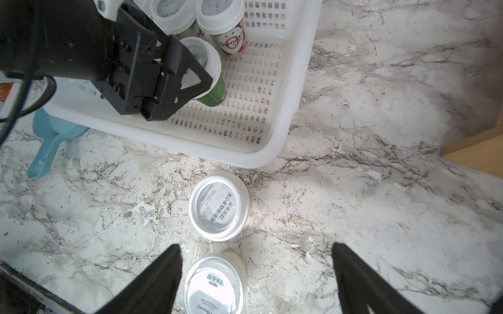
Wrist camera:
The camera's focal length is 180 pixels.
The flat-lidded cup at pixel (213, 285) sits 14 cm from the gripper's fingertips.
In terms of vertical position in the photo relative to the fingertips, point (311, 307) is further down.
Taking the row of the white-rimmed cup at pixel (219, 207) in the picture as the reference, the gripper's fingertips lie below it.
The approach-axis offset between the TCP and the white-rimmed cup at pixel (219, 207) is 10 cm.
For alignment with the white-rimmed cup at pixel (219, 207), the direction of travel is left.
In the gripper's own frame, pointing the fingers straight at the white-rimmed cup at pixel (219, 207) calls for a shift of 4 cm left and 5 cm down.
